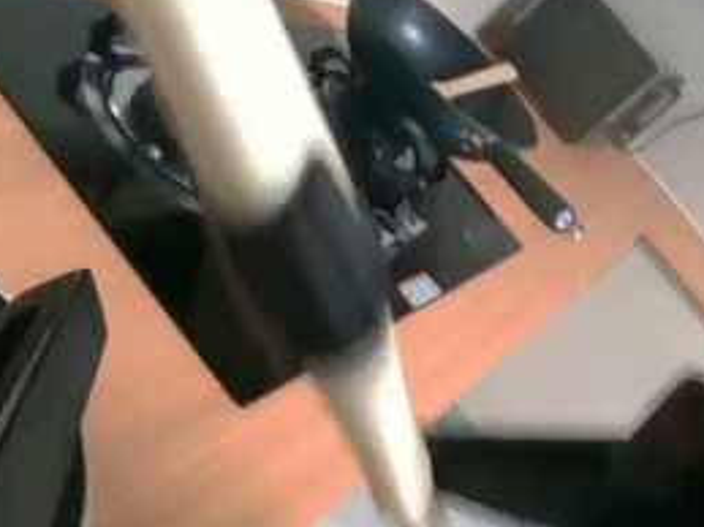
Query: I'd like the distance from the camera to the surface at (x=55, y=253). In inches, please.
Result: around 21.4 inches
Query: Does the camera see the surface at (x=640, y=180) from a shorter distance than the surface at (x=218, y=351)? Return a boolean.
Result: false
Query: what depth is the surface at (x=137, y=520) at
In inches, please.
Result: around 18.7 inches
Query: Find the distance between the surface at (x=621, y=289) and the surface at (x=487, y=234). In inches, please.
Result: around 20.5 inches
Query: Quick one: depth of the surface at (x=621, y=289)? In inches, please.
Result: around 59.5 inches
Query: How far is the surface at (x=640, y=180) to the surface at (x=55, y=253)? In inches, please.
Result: around 55.5 inches
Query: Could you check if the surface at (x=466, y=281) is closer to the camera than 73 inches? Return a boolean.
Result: true
